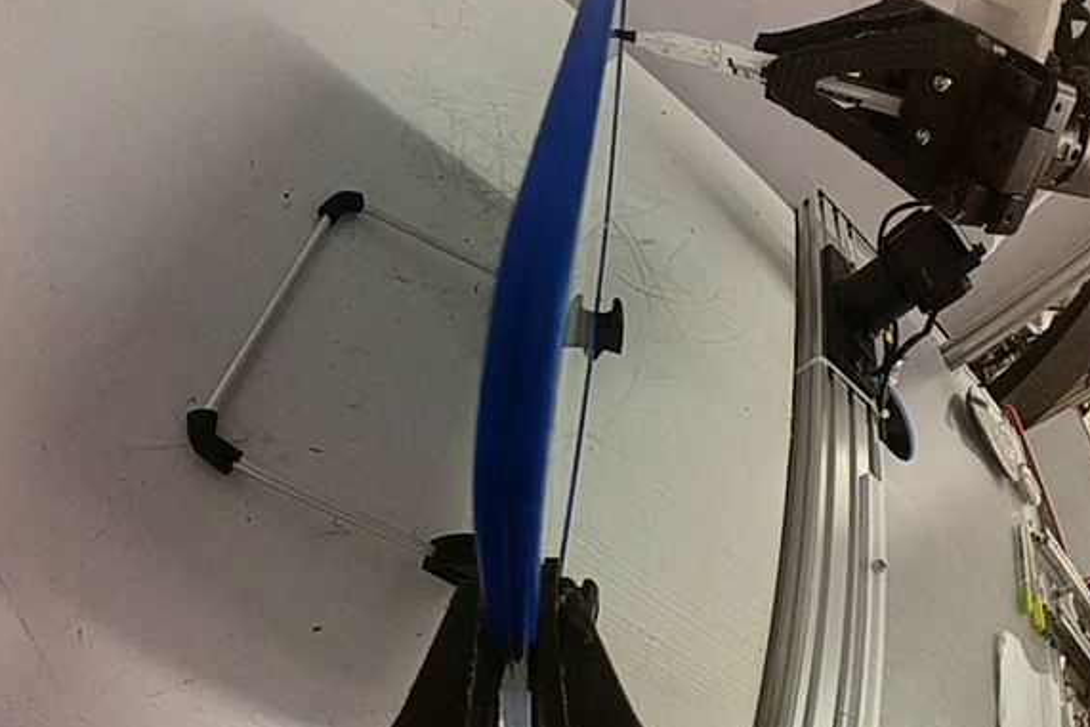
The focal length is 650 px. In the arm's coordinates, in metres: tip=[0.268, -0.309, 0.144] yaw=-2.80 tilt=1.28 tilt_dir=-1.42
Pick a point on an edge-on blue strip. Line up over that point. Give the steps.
Edge-on blue strip: at (524, 353)
Going straight down, the gripper lands at: (292, 678)
Offset right in the picture: about -0.033 m (measured in the arm's xy plane; from this camera angle, the point appears right of the landing spot)
Offset up in the picture: about 0.002 m
Picture right, in the arm's axes = (cos(yaw), sin(yaw)) = (cos(-2.80), sin(-2.80)) = (-0.942, -0.335)
Picture up, in the arm's axes = (-sin(yaw), cos(yaw)) = (0.335, -0.942)
Move = offset right * picture right + offset up * picture up = -0.033 * (-0.942, -0.335) + 0.002 * (0.335, -0.942) = (0.032, 0.009) m
New position = tip + move = (0.268, -0.309) + (0.032, 0.009) = (0.300, -0.300) m
Distance to move = sqrt(0.032^2 + 0.009^2) = 0.033 m
Already lined up (within 0.02 m)? 0.033 >= 0.02, so no
